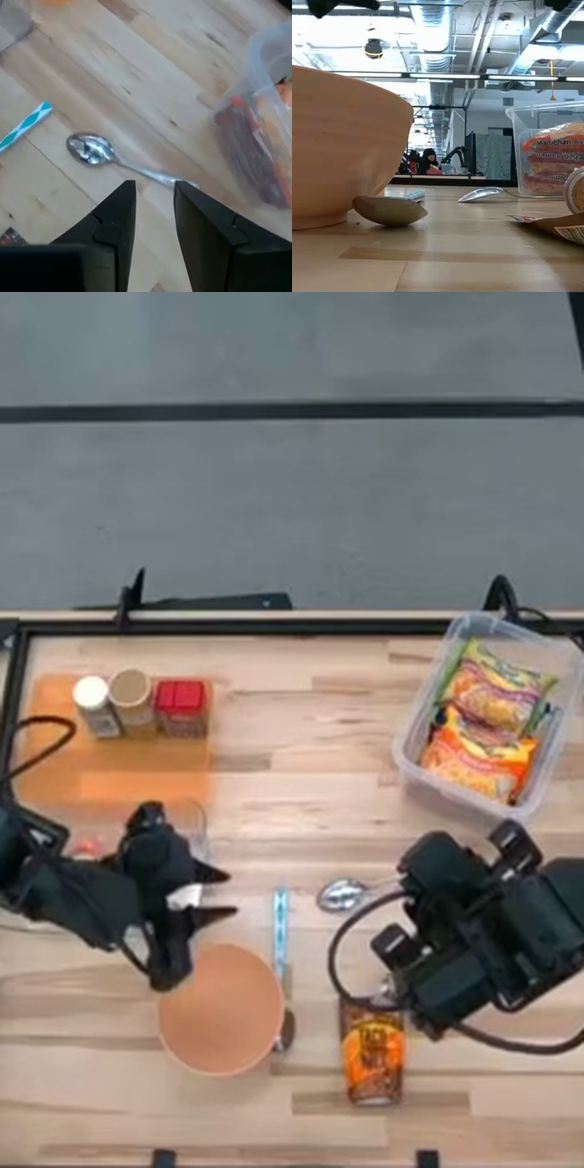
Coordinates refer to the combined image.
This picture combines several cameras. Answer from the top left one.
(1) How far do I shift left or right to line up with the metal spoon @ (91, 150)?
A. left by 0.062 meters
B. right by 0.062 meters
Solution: A.
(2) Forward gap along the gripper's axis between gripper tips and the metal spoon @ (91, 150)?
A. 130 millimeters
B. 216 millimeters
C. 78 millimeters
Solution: B.
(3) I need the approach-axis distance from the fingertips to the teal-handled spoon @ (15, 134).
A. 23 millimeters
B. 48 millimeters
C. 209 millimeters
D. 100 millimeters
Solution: C.
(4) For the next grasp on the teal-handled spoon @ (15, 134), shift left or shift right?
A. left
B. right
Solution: A.
